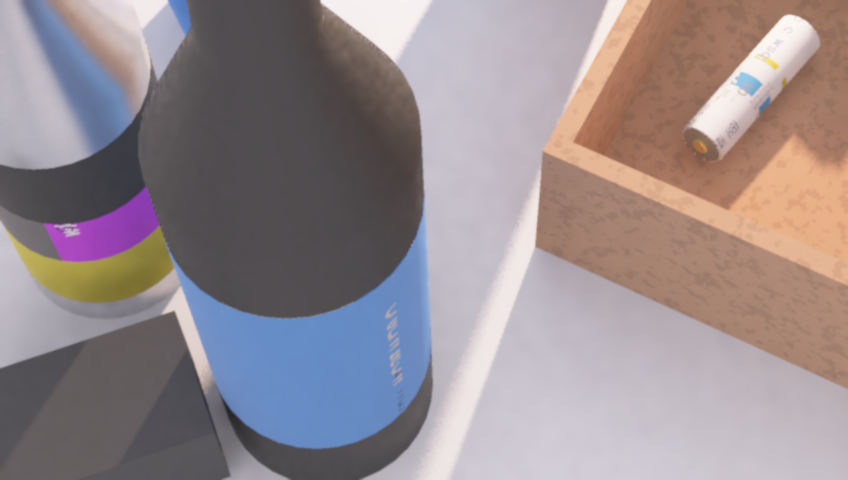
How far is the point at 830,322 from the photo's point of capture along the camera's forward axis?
594 millimetres

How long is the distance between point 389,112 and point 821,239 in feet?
0.850

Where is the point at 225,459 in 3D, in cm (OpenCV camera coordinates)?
(-7.1, 7.8, 62.3)

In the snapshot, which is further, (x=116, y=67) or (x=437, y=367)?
(x=437, y=367)

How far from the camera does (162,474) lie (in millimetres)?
597

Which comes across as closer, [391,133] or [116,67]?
[391,133]

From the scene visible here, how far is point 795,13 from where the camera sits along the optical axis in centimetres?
69.7

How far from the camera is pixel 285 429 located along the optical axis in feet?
1.870

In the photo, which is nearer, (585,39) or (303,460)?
(303,460)

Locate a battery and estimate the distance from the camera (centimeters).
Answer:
[751,88], 66.2 centimeters

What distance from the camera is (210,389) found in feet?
2.087

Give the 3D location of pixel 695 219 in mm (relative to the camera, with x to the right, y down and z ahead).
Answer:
(90, -7, 579)

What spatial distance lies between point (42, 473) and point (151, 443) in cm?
3.7

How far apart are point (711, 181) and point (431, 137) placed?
10.9cm

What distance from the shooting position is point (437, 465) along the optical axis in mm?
622

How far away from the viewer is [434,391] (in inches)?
24.96

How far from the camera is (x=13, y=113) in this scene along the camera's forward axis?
1.705 ft

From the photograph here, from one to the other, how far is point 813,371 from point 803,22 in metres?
0.138
